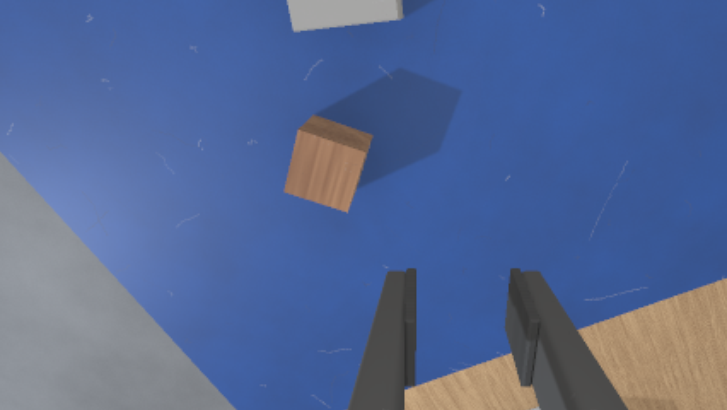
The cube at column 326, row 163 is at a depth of 20.1 cm.
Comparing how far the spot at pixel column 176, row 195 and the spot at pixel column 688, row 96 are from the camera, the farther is the spot at pixel column 176, row 195.
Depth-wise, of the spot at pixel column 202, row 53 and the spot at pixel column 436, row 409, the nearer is the spot at pixel column 202, row 53.
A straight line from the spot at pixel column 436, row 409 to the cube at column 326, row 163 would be 126.3 cm long.
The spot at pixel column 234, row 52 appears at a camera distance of 21.9 cm.
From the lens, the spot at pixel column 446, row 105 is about 21.4 cm away.
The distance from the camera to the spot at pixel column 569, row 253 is 23.5 cm.
